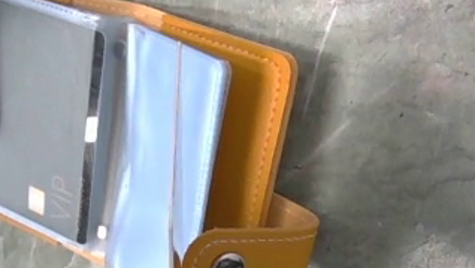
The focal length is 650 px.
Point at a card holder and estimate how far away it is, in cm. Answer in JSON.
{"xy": [256, 240], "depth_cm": 16.9}
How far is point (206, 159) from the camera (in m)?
0.184
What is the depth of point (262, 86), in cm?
18.6
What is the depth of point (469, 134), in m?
0.162
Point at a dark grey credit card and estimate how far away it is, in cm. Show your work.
Position in the image: (45, 51)
Edge pixels: (31, 220), (48, 15)
Apparent size = sqrt((48 - 31)^2 + (220 - 15)^2) = 206 px
Real size: about 8.1 cm
Depth = focal length * real size / apparent size = 650 * 8.1 / 206 = 25.6 cm
